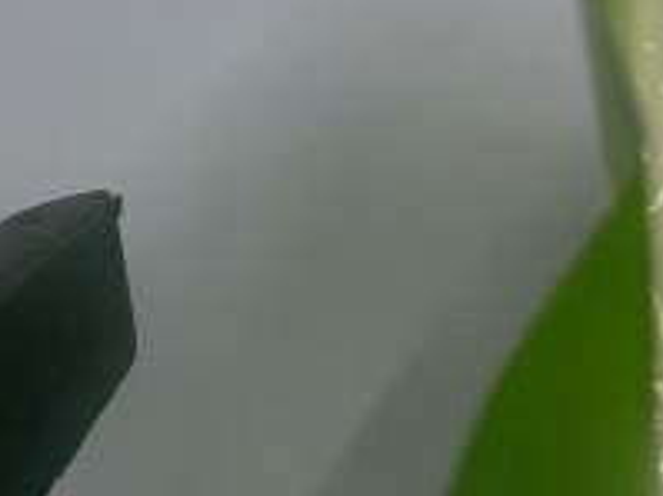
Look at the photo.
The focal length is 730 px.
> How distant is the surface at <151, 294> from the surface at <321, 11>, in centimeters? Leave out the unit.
9.8
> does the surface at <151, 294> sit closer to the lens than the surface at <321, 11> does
Yep.
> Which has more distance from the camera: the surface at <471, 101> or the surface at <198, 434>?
surface at <471, 101>
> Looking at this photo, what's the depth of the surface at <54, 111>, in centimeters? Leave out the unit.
19.1
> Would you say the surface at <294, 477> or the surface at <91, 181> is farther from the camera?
surface at <91, 181>
